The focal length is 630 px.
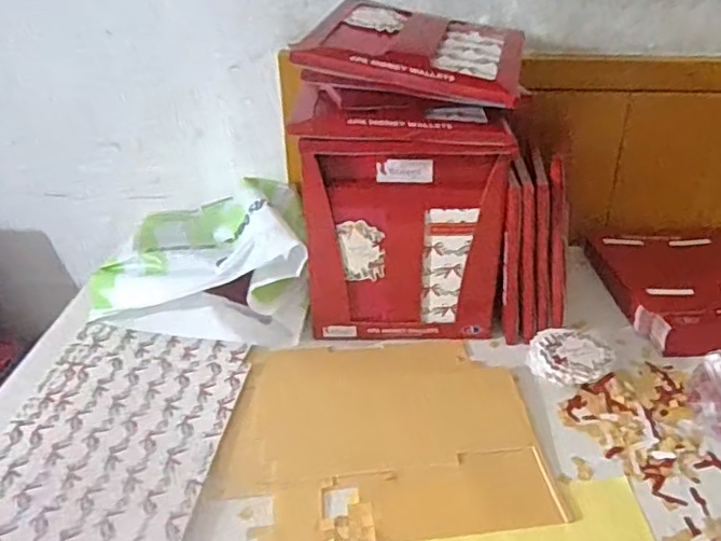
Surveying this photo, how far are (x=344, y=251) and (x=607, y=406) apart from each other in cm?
30.9

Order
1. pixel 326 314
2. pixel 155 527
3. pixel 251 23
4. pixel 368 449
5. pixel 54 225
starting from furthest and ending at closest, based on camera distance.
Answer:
pixel 54 225
pixel 251 23
pixel 326 314
pixel 368 449
pixel 155 527

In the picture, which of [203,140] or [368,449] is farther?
[203,140]

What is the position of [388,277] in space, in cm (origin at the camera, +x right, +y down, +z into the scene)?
(3.1, 0.8, 68.1)

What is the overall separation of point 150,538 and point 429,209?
0.380 m

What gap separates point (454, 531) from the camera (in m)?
0.507

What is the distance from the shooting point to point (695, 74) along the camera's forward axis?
825mm

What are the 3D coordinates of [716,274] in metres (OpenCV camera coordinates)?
(0.454, 0.005, 0.778)

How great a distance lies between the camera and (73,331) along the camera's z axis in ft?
2.461

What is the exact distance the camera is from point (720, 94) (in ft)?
2.792

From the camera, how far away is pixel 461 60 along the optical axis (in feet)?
1.863

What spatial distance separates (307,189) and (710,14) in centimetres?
58.0

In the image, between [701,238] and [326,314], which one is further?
[701,238]

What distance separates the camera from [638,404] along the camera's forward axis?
615mm

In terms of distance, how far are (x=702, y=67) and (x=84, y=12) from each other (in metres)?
0.813

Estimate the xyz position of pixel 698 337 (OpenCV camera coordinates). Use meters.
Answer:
(0.368, 0.073, 0.664)

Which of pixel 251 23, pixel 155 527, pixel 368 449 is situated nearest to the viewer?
pixel 155 527

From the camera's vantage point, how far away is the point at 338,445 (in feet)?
1.913

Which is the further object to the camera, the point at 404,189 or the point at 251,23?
the point at 251,23

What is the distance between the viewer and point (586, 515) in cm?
51.4

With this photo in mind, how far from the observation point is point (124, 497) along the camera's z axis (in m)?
0.541

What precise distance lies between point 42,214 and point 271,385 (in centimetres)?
55.4

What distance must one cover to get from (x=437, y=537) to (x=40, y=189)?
0.783 metres
